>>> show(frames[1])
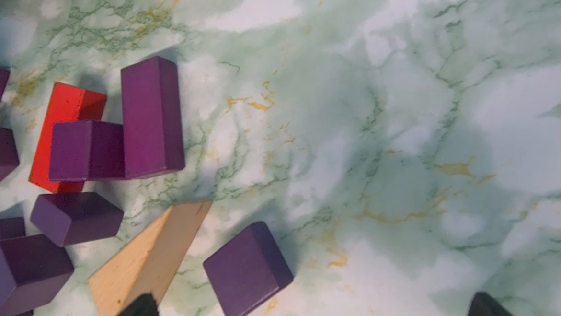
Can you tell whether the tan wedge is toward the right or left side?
Left
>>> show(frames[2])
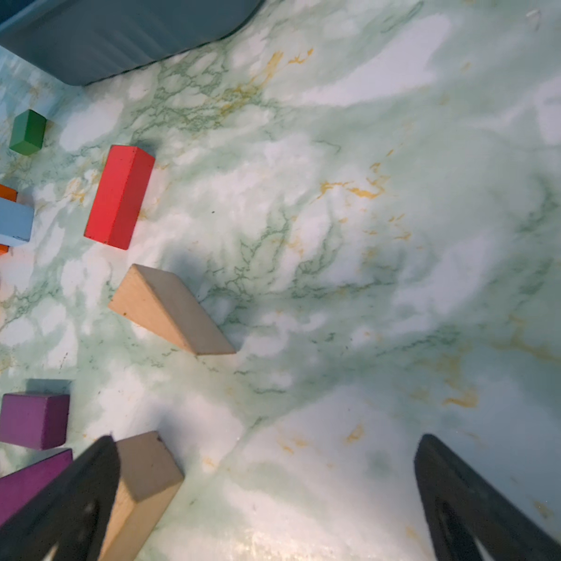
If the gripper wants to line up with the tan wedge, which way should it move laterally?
Left
